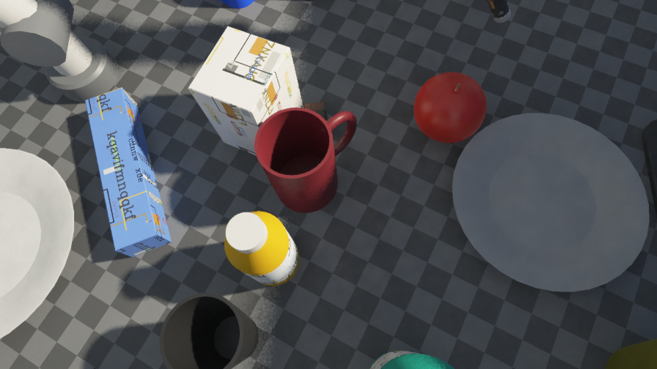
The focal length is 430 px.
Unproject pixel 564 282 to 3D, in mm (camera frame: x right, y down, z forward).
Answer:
(222, 92, 399)

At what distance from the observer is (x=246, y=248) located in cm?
32.2

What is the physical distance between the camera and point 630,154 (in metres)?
0.456

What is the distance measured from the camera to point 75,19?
57.1cm

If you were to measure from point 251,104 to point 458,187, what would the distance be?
22.3 centimetres

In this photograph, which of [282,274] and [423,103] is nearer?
[282,274]

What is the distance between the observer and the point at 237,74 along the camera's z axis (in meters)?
0.387

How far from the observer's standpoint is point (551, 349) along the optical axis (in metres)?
0.395

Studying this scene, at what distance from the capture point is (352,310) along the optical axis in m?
0.419

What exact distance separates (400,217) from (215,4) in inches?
14.70

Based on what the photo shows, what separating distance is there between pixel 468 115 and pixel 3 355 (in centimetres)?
52.1

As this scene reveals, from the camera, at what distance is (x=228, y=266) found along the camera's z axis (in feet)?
1.449

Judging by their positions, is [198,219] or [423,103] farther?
[198,219]

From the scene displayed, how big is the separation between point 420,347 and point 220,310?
0.191 metres

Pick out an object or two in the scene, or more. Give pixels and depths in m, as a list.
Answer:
- plate [551, 202]: 0.439 m
- box [245, 86]: 0.382 m
- mug [300, 153]: 0.469 m

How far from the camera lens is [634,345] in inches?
14.32

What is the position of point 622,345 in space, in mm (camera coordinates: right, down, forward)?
(272, 149, 392)

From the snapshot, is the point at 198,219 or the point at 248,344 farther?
the point at 198,219
